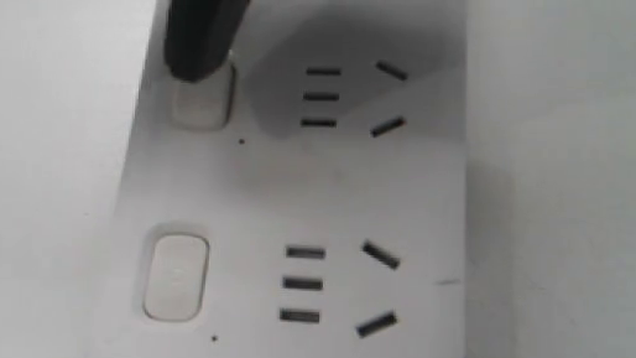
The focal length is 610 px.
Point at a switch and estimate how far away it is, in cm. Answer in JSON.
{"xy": [177, 271], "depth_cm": 11.8}
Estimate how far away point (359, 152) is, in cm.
12.3
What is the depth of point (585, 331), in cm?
13.7
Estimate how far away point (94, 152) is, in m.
0.165
